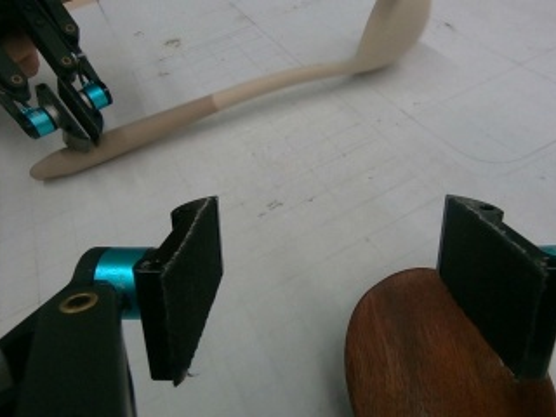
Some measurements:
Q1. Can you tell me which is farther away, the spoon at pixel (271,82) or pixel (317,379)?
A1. The spoon at pixel (271,82) is the more distant one.

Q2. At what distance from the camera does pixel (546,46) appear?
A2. I'd say 0.272 metres.

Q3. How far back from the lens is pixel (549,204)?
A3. Depth: 0.186 metres.

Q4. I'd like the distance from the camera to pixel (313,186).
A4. It's roughly 0.220 metres from the lens.

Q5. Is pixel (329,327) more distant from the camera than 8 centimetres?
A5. Yes.

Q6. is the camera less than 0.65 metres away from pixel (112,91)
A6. Yes.

